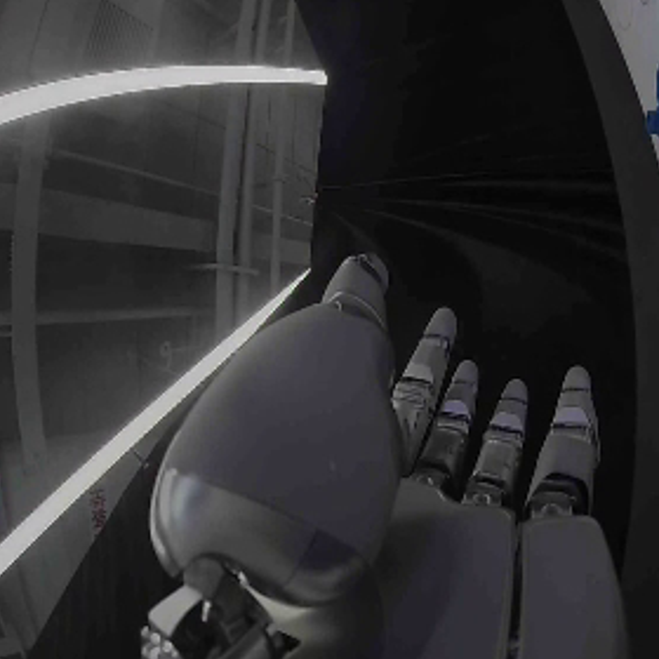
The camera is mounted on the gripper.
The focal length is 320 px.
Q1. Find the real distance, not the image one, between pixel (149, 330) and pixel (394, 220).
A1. I'd say 186.5 cm.

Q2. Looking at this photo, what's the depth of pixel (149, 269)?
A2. Looks like 208.8 cm.

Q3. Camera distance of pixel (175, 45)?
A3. Pixel (175, 45) sits about 190.4 cm away.

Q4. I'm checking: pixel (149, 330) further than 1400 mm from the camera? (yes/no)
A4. yes

